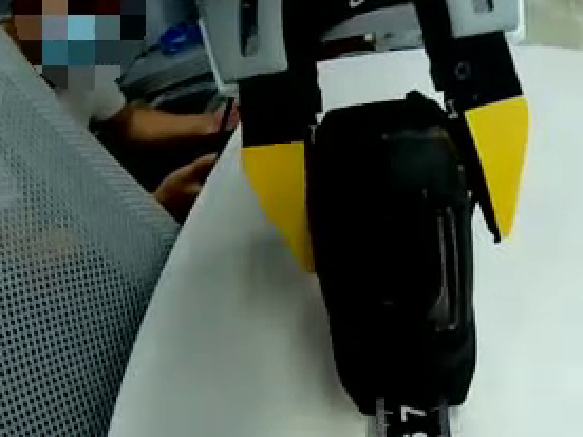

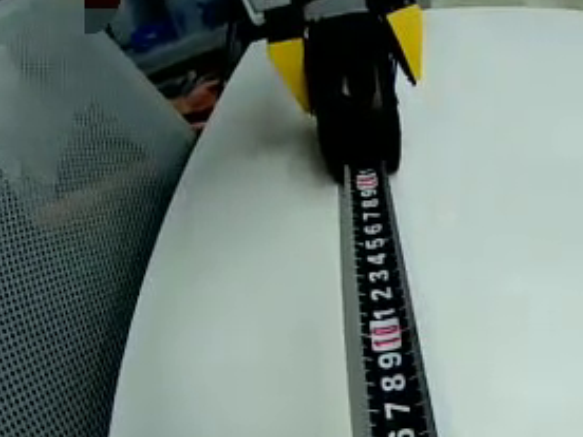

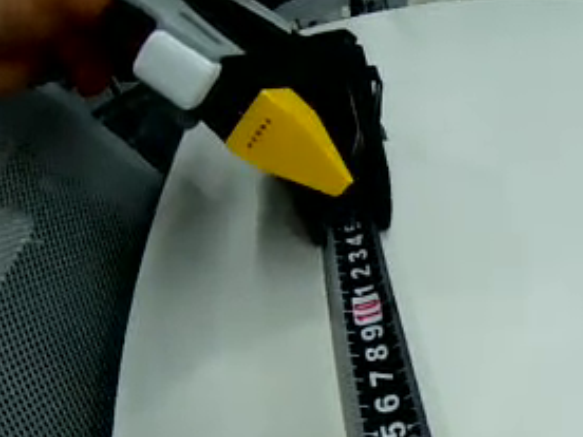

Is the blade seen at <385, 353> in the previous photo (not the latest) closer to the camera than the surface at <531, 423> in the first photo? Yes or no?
no
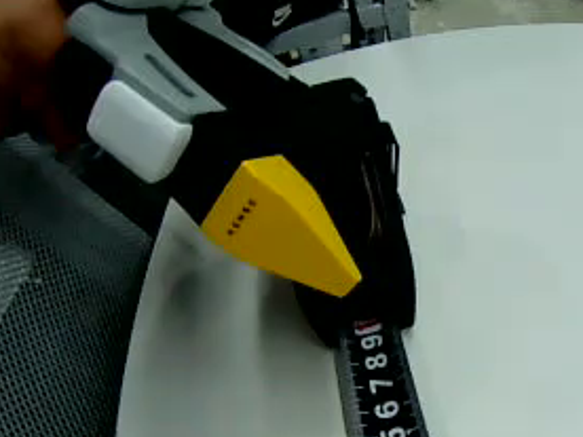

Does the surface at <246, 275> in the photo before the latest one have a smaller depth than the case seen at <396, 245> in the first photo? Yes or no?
no
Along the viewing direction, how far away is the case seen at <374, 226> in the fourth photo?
~147 millimetres
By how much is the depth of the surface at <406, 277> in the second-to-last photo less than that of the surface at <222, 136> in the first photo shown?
685 millimetres
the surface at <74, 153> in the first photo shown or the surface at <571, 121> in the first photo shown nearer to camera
the surface at <74, 153> in the first photo shown
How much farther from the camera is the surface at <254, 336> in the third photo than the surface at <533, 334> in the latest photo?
43 millimetres
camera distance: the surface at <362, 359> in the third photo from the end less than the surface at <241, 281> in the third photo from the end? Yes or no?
yes
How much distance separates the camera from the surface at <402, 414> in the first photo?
~125 millimetres
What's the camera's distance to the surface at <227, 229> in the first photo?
~254 millimetres
